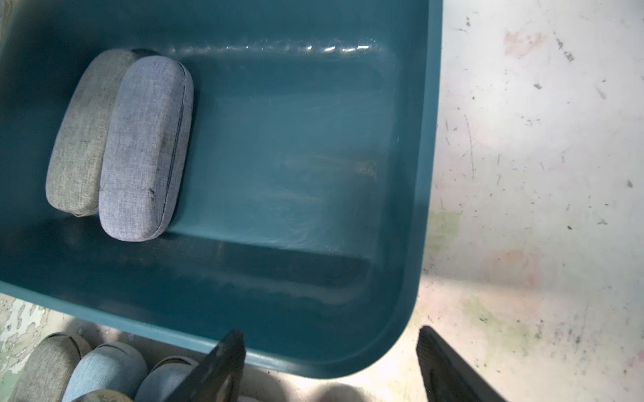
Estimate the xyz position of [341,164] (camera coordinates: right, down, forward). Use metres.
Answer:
(0.017, -0.033, 0.197)

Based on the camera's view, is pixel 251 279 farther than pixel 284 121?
No

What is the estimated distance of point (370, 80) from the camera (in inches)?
8.02

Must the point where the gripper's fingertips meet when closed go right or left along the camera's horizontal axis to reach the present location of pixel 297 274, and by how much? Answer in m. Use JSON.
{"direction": "left", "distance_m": 0.021}

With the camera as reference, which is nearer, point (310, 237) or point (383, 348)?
point (383, 348)

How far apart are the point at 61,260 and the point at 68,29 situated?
7.72 inches

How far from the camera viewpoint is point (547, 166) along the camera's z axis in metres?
0.170

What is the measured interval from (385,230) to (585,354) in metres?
0.148

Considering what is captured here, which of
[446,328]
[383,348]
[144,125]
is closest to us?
[383,348]

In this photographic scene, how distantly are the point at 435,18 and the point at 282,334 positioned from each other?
0.627ft

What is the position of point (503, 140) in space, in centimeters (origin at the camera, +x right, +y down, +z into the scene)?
(14.3, -4.8, 17.8)

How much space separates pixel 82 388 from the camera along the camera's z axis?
17.5 cm

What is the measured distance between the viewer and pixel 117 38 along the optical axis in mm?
239

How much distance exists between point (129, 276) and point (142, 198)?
0.202 ft

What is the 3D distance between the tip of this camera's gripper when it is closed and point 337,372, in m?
0.030

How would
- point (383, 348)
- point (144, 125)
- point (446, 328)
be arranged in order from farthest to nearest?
point (144, 125), point (446, 328), point (383, 348)

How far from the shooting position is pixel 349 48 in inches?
8.27

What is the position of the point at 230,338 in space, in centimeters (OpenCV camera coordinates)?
(-3.5, 4.7, 8.6)

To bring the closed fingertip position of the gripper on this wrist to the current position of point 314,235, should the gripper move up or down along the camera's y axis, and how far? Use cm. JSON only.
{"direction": "up", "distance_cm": 2.7}

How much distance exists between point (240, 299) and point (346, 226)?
9.9 cm

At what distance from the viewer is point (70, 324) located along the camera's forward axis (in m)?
0.227

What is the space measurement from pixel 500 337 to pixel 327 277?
128 millimetres

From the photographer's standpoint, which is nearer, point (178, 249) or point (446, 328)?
point (446, 328)

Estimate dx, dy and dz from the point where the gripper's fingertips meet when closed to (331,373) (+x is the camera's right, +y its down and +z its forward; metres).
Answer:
(0.004, 0.026, 0.015)

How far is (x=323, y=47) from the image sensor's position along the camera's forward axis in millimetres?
213

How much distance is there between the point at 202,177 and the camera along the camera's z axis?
0.218m

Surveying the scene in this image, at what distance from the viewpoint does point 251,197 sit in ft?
0.679
